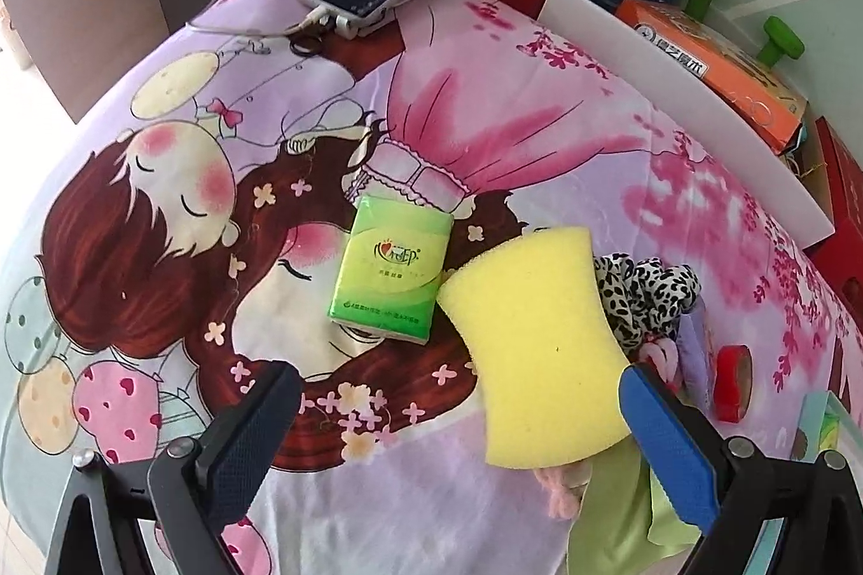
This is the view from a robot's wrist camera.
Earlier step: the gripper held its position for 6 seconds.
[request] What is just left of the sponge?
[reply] A green tissue pack
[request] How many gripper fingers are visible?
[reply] Two
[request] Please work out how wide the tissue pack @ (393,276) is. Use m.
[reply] Approximately 0.048 m.
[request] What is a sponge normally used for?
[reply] Cleaning and wiping
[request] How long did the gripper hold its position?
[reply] 6 seconds
